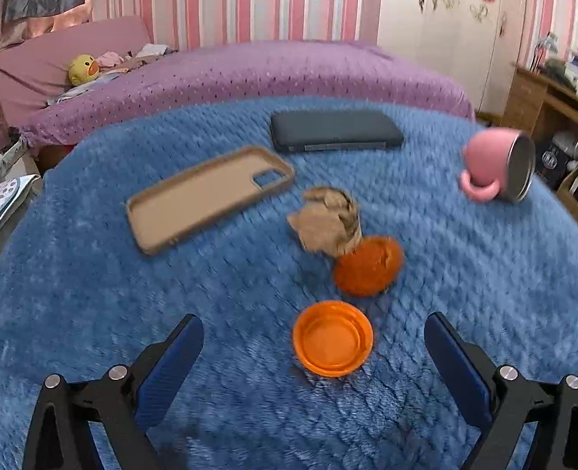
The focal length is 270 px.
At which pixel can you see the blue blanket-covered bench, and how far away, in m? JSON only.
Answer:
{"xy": [466, 269], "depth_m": 0.168}

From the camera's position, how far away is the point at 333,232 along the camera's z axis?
15.8 centimetres

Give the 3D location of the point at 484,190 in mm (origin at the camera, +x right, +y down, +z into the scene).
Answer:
(194, -47, 218)

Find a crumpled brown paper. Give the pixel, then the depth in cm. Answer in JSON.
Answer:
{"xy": [328, 219], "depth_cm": 15.7}

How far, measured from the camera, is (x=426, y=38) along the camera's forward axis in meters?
1.64

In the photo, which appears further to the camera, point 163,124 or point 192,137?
point 163,124

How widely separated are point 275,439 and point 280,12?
296.7 cm

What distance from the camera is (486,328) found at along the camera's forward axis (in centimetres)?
13.3

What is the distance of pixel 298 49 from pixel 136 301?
4.954 feet

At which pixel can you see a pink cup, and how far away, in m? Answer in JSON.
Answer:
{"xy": [500, 167], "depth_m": 0.201}

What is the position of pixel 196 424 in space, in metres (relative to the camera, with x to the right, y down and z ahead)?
(-0.048, 0.092, 0.104)

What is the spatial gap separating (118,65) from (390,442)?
232.6 centimetres

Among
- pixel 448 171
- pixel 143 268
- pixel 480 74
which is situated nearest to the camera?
pixel 143 268

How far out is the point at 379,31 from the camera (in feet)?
5.45

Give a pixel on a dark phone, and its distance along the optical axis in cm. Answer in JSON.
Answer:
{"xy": [335, 129], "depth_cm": 29.3}

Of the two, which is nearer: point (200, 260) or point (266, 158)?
point (200, 260)

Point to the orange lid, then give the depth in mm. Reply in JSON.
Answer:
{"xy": [332, 338], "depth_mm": 137}

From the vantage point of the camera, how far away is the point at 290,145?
276 mm

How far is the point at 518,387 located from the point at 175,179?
277 millimetres

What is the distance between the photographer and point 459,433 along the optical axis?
90 mm

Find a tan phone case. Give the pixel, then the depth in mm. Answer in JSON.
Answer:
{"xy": [210, 197], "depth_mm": 227}

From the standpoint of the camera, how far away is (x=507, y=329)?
0.13m

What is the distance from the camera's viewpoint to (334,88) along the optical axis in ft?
2.70
